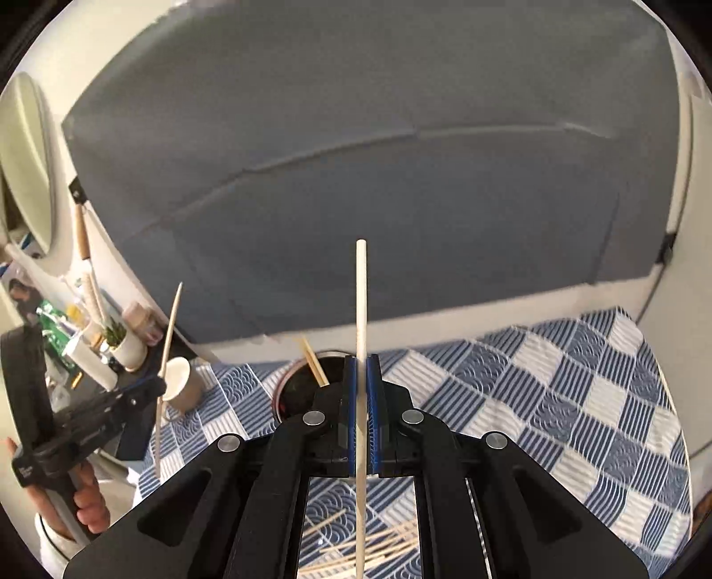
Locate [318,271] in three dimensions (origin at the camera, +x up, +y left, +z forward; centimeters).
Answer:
(3.9, 5.7, 42.3)

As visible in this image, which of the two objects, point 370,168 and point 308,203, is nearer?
point 370,168

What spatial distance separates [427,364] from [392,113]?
35.9 cm

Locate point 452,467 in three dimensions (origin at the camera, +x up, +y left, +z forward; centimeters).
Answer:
(-4.5, -2.6, 5.9)

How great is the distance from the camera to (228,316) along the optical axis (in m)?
0.51

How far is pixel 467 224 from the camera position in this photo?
355 mm

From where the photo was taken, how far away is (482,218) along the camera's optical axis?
0.34 m

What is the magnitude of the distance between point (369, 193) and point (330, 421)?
0.998ft

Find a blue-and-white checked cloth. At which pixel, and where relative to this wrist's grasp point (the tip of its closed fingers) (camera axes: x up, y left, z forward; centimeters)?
[556, 401], offset (-11.7, -29.5, 17.1)

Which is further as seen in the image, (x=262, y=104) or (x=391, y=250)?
(x=391, y=250)

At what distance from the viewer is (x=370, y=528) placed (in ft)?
0.83

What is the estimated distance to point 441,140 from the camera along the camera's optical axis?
27.7cm

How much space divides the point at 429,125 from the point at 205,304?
49.2 centimetres

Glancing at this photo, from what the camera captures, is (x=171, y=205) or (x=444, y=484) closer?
(x=444, y=484)

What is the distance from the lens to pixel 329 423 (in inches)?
3.14

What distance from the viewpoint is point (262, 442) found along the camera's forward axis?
7.3cm

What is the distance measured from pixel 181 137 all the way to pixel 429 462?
0.42m

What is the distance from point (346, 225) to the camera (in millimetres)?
365
